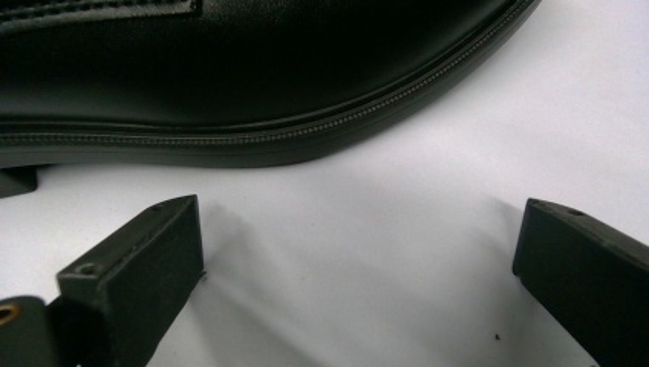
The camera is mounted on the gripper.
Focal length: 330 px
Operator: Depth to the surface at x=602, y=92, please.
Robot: 157 millimeters.
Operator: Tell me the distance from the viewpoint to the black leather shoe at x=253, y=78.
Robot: 111 millimeters.
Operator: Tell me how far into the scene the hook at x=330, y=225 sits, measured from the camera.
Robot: I can't see the hook here.
